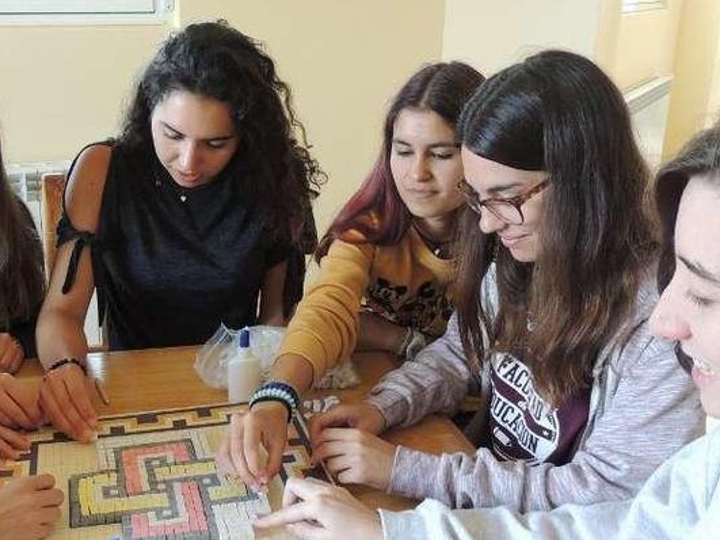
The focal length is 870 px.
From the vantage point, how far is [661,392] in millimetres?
1096

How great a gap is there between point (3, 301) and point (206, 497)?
0.77 metres

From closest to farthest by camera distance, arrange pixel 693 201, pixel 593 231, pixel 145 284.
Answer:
pixel 693 201 → pixel 593 231 → pixel 145 284

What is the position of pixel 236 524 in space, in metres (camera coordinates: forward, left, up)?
(1.01, 0.14, -0.30)

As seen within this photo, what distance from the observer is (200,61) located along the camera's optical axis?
156cm

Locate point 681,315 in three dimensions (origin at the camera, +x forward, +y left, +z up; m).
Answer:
(0.83, -0.29, -0.04)

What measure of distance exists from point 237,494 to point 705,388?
55 cm

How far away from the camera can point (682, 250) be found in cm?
83

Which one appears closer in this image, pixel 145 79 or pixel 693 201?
pixel 693 201

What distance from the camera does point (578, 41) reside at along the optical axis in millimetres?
3003

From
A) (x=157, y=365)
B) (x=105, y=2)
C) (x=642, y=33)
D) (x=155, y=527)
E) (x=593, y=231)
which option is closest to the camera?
(x=155, y=527)

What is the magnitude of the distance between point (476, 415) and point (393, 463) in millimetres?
356

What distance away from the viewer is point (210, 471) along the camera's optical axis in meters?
1.12

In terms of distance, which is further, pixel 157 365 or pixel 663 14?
pixel 663 14

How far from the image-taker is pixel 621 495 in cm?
109

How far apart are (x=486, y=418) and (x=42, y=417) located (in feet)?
2.25

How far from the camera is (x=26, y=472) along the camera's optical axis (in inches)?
43.5

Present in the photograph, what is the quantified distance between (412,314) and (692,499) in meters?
0.75

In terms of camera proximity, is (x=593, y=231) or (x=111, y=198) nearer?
(x=593, y=231)

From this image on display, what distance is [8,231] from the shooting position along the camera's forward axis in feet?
5.23

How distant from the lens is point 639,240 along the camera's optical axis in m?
1.19

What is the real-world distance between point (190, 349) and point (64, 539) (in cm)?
60

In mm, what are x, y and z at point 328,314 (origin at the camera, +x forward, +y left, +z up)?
(1453, 53, -73)
